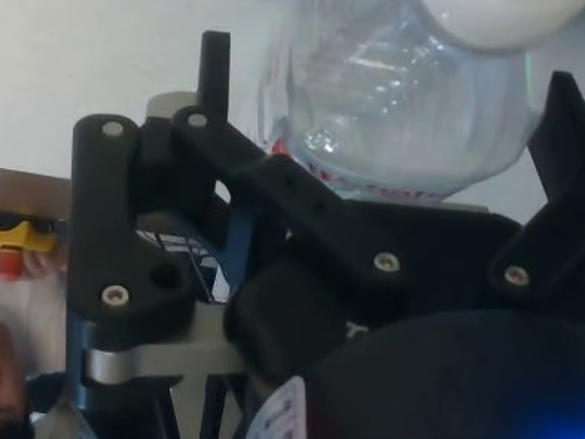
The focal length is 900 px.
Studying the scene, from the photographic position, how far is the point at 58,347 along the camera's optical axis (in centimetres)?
194.5

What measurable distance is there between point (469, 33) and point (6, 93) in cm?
30.5

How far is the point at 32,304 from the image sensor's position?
1919 millimetres

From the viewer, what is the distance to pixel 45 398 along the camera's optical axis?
2.072m

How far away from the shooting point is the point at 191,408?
113.3 centimetres

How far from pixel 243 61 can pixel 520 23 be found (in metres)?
0.188

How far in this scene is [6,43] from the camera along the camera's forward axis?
343mm

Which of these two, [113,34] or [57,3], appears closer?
[57,3]

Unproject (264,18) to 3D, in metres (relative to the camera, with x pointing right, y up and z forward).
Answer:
(-0.009, 0.065, 0.288)

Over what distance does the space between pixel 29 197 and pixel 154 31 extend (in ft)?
2.410

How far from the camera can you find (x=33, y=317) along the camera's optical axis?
1.921 m

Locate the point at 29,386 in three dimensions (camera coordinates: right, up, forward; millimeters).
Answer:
(-553, -349, 1910)

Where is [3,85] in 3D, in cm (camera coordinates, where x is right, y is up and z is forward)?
(-13.0, 6.0, 40.5)

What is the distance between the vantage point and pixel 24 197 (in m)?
1.009

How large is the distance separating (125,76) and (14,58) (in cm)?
4.5

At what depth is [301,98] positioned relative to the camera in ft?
0.714

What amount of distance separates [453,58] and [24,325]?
183.6 cm

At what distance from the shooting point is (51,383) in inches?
80.47

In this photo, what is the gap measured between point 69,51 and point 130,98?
0.062 m
